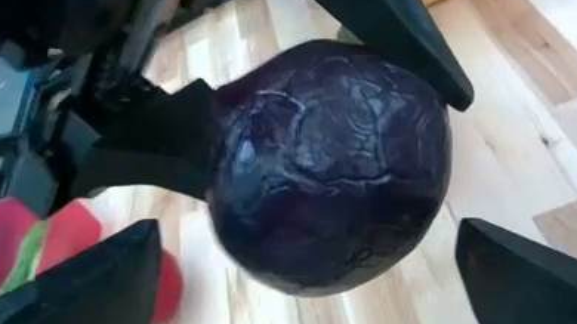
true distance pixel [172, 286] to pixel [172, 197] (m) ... 0.123
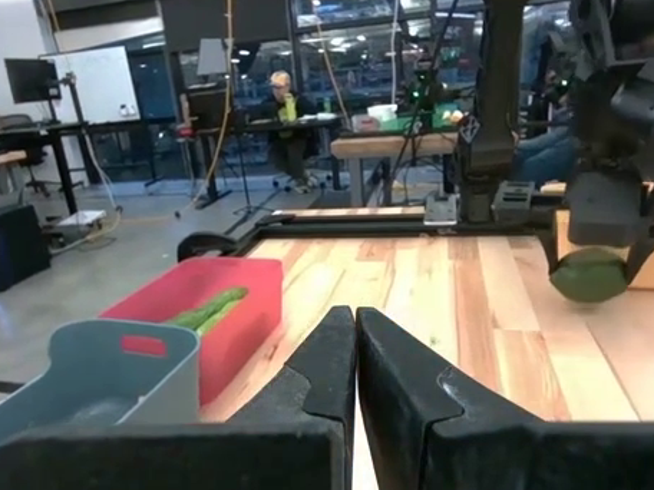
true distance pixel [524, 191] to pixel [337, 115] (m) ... 3.267
